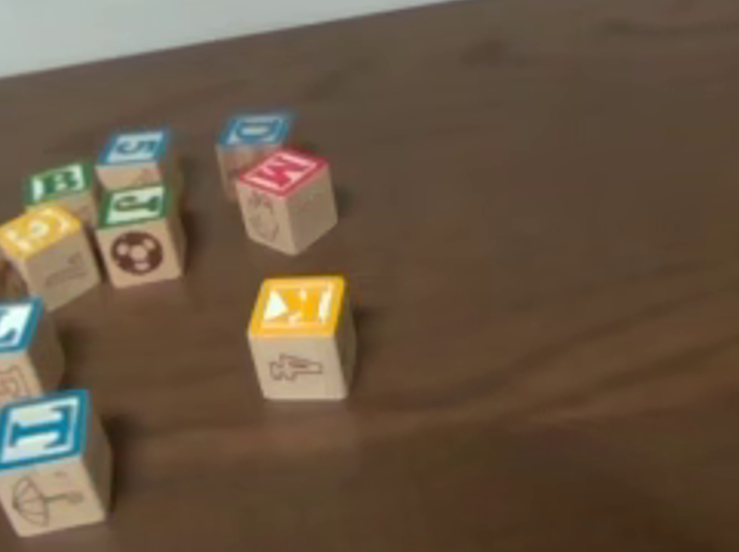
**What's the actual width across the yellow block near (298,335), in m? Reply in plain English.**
The real-world width of the yellow block near (298,335) is close to 0.035 metres.

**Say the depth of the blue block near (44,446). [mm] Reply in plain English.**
The distance between the lens and the blue block near (44,446) is 303 millimetres.

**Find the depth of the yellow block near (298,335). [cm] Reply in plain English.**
The distance from the camera to the yellow block near (298,335) is 33.0 centimetres.

